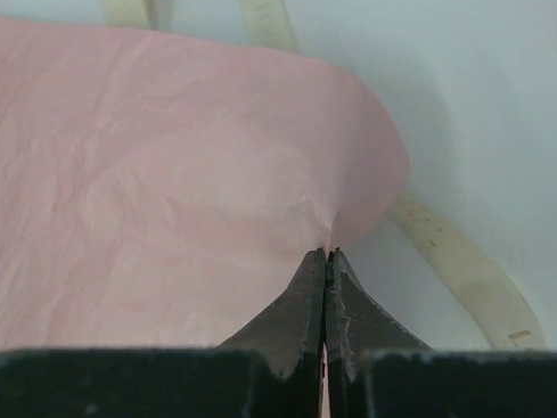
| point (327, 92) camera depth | 7 inches |
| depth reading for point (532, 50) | 9 inches |
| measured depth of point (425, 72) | 9 inches |
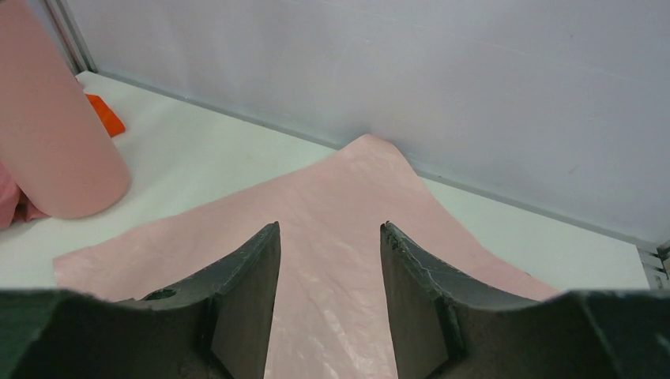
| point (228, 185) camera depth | 22 inches |
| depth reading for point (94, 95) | 25 inches |
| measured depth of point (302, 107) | 25 inches |
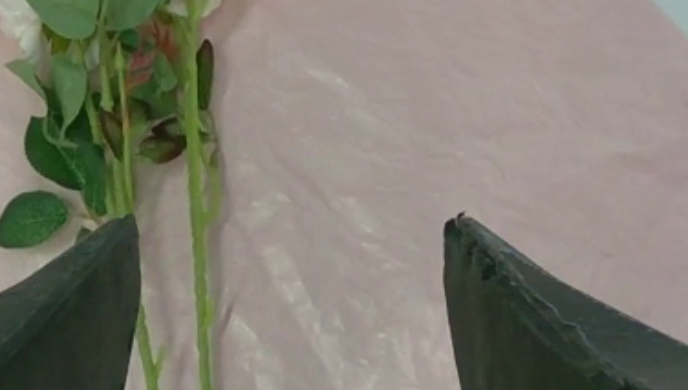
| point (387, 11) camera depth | 18 inches |
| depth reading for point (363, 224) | 16 inches |
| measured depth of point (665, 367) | 3 inches |
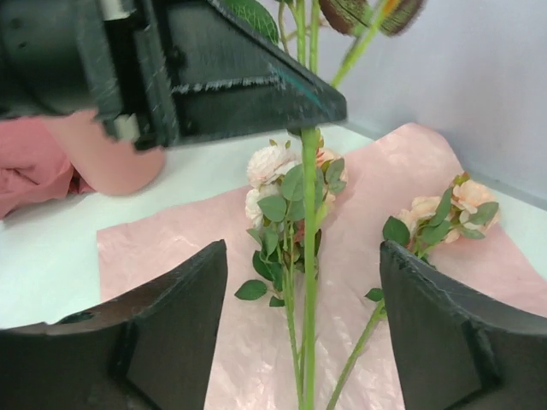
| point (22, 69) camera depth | 6 inches |
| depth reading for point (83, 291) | 20 inches |
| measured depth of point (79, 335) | 2 inches |
